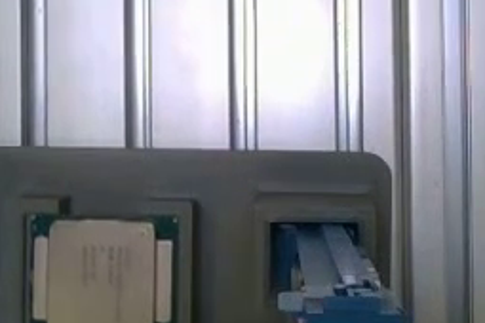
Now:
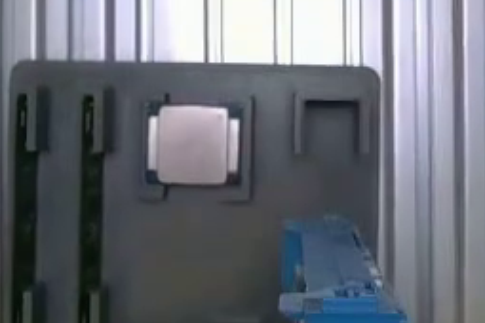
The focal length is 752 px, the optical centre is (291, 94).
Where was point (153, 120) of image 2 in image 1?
[40, 244]
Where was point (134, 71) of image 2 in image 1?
[18, 161]
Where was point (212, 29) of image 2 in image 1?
[137, 92]
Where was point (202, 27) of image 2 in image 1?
[122, 90]
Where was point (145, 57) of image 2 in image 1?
[37, 138]
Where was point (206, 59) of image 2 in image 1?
[127, 140]
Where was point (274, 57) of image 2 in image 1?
[231, 135]
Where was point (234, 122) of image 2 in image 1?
[165, 245]
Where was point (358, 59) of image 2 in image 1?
[357, 136]
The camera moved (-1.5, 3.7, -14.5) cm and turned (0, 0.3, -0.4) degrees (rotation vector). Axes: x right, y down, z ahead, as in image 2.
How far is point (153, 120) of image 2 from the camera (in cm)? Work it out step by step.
Same point in image 1: (40, 244)
Lens distortion: small
Without the rotation = (40, 244) rotated by (0, -0.3, 0.4) degrees = (35, 242)
Disparity in y = 242 - 120 = 122 px
Pixels from centre = 242 - 94 = 148 px
Depth = (focal length × move down - pixels from centre × move ahead) / disparity = (752 × 3.7 - 148 × (-14.5)) / 122 = (2782.4 - (-2146)) / 122 = 4928.4 / 122 = 40.4 cm
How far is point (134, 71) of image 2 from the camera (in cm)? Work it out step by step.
Same point in image 1: (18, 161)
Lens distortion: small
Without the rotation = (18, 161) rotated by (0, -0.3, 0.4) degrees = (13, 159)
Disparity in x = 13 - 134 = -121 px
Pixels from centre = 13 - 291 = -278 px
Depth = (focal length × move right - pixels from centre × move ahead) / disparity = (752 × (-1.5) - (-278) × (-14.5)) / (-121) = (-1128 - 4031) / (-121) = -5159 / (-121) = 42.6 cm
